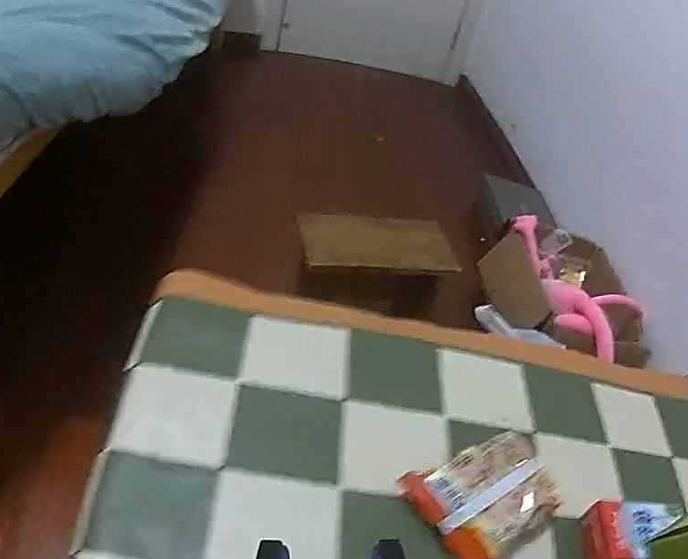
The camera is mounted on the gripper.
How far back is pixel column 203, row 71 relative to pixel column 320, row 528, as seen by the camera?
A. 88 cm
B. 45 cm
C. 172 cm
D. 23 cm
Answer: C
Please verify whether the lens is less than 240 cm from pixel column 151, row 239.
A. Yes
B. No
Answer: A
How much farther away does pixel column 568, row 320 sit than pixel column 197, row 421?
A. 58 cm
B. 31 cm
Answer: A
Please report the distance between the lens and pixel column 278, row 118.
A. 777 cm
B. 476 cm
C. 292 cm
D. 179 cm
Answer: D
